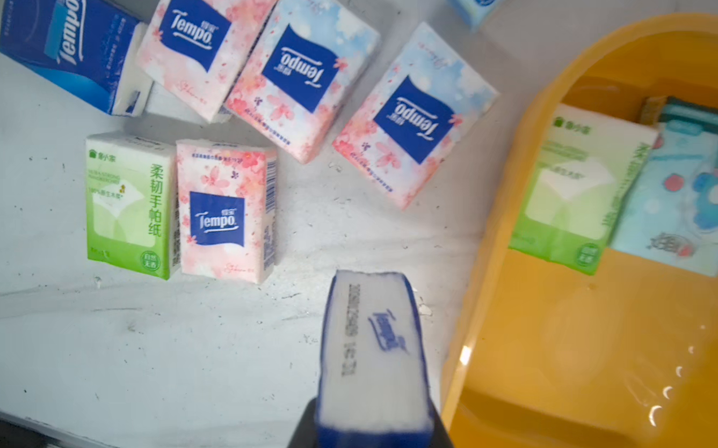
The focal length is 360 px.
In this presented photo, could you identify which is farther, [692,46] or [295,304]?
[295,304]

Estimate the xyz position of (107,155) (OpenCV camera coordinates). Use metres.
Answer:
(-0.142, -0.036, 0.208)

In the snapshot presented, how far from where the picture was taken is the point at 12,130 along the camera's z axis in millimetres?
241

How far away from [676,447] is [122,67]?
0.368 meters

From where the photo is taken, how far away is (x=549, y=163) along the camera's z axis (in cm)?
17.2

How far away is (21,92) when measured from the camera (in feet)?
0.765

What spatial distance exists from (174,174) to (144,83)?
5.4 cm

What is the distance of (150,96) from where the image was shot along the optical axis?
0.223 meters

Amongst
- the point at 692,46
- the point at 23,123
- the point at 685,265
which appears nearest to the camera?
the point at 692,46

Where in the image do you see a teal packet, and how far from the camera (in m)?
[699, 199], 0.167 m

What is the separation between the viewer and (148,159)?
20.4cm

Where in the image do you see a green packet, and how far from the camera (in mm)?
[576,189], 172 mm

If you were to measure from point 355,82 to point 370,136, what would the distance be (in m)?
0.031

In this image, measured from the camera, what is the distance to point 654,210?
0.172 meters

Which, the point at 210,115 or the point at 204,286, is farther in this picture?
the point at 204,286

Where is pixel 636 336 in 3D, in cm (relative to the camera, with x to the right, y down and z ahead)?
(16.9, 6.3, 21.6)

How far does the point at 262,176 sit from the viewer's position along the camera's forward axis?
0.200 meters

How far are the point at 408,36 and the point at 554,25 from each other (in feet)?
0.252

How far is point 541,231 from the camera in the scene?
0.593 ft
